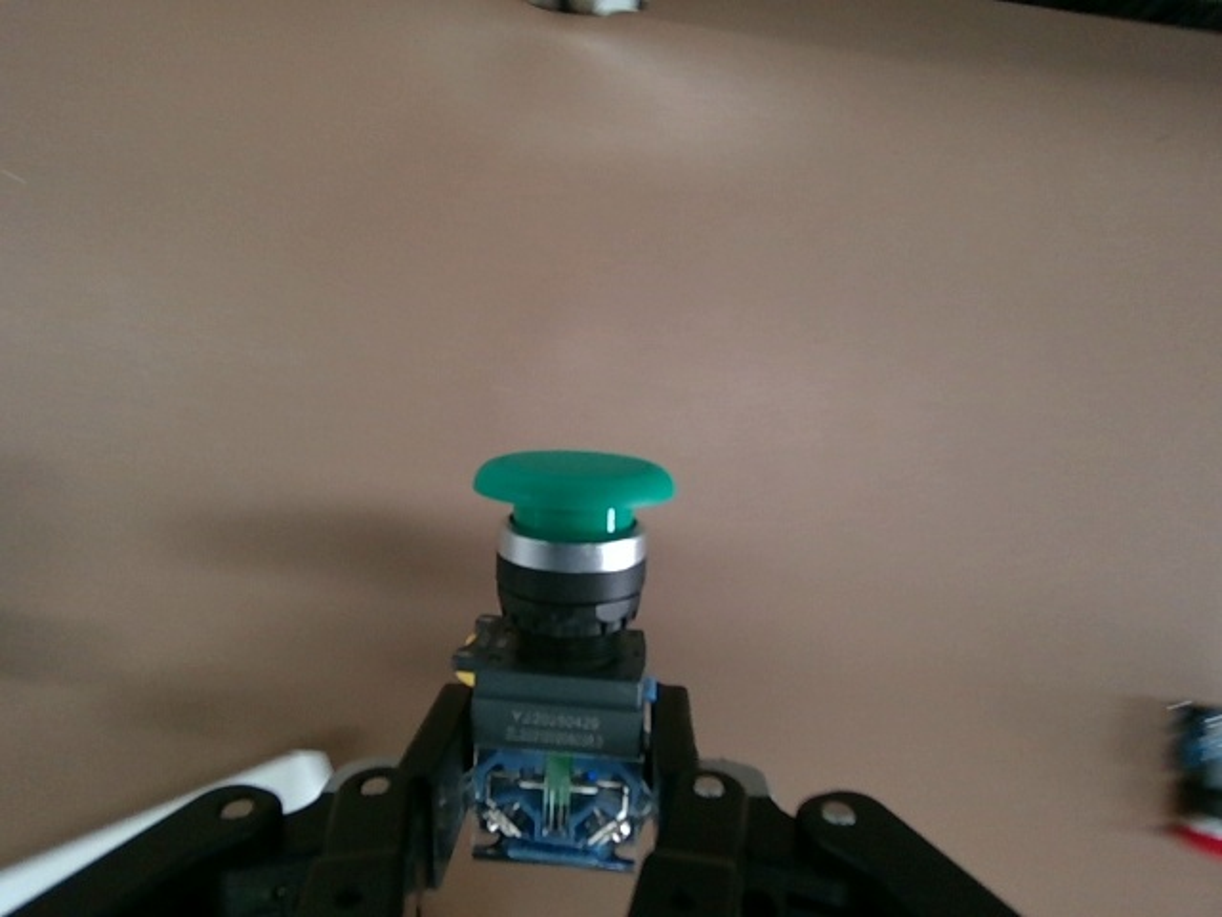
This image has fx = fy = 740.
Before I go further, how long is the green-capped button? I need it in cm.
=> 3.8 cm
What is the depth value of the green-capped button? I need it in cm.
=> 14.6 cm
